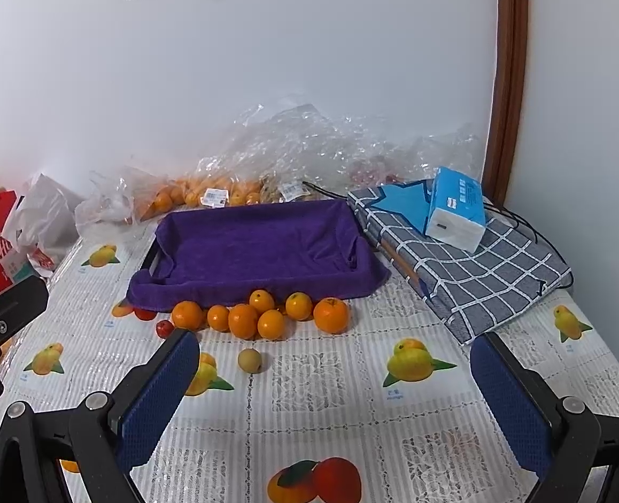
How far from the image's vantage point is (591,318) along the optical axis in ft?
1.453

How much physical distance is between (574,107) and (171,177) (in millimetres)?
868

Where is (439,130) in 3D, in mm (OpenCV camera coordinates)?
(296, -278, 680)

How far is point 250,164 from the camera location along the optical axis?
0.667m

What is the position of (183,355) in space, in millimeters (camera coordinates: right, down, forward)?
(-43, 35, 101)

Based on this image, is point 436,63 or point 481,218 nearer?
point 481,218

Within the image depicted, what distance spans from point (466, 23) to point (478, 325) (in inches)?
24.92

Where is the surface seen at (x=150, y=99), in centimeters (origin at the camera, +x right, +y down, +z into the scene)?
(-36.0, -33.2, 61.4)

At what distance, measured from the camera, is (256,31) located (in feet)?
1.811

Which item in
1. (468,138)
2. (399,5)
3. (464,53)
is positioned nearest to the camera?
(399,5)

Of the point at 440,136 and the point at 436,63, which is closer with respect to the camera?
the point at 436,63

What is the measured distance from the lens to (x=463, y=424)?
0.271 meters

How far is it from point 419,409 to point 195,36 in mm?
741

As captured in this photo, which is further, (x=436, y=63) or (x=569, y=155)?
(x=436, y=63)

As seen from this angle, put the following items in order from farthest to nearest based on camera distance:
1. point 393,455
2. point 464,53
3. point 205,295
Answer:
point 464,53 → point 205,295 → point 393,455

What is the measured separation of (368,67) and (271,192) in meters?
0.331

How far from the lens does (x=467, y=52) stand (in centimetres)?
57.1

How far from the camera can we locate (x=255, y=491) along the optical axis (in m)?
0.236

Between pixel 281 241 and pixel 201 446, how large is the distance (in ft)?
1.126

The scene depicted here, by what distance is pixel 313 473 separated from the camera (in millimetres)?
250

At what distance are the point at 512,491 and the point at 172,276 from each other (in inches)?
20.27

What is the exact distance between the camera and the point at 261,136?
0.662m

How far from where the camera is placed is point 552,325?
0.350m
